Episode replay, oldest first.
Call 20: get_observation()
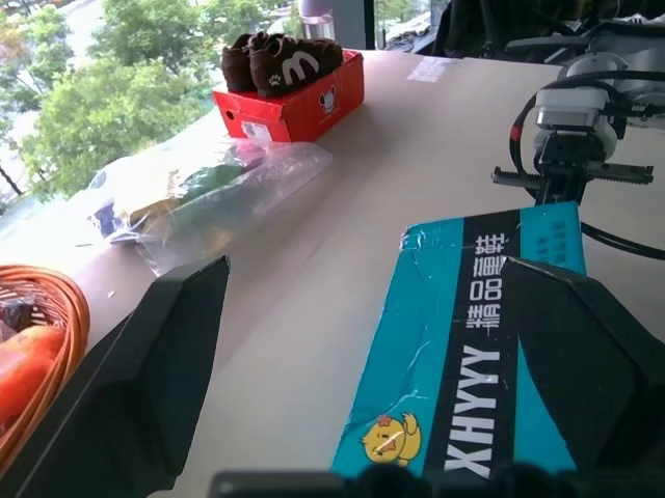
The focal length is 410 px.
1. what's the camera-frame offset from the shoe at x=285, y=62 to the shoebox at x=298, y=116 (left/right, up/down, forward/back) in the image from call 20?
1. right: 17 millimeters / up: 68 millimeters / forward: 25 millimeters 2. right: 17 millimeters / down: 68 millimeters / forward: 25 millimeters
2
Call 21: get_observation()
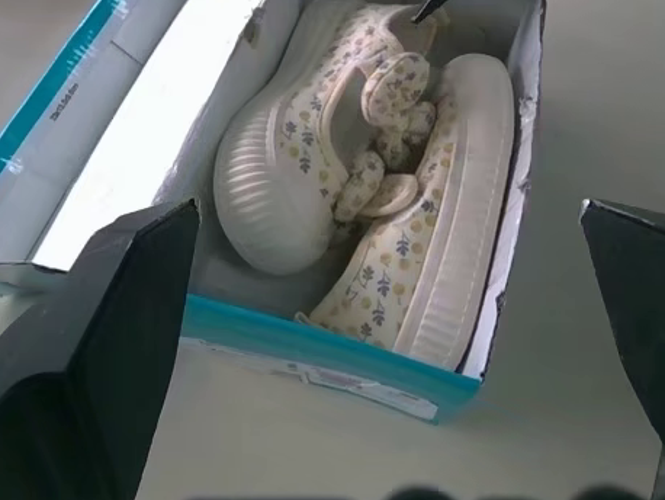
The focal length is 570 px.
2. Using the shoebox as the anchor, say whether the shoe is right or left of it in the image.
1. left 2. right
2
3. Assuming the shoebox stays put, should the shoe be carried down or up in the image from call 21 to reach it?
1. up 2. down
1
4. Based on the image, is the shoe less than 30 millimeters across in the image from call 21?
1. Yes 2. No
2
